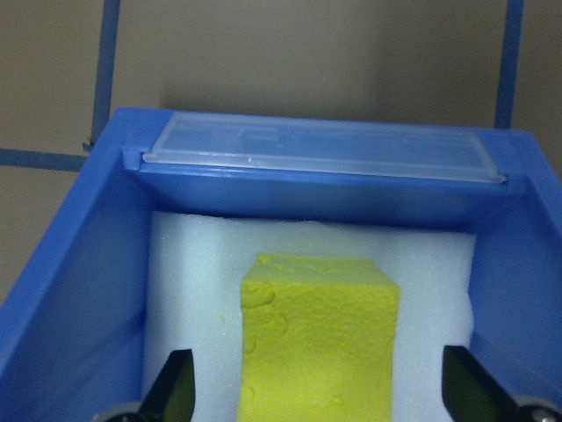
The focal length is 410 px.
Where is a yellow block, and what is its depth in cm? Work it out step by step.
Pixel: (319, 314)
Edge pixels: (243, 337), (393, 341)
Apparent size = √((393 − 243)² + (341 − 337)²) = 150 px
Real size ≈ 5.5 cm
Distance from the camera = focal length × real size ÷ apparent size = 410 × 5.5 ÷ 150 = 15.0 cm
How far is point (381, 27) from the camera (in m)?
0.24
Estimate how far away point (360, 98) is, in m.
0.24
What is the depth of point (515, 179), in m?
0.17
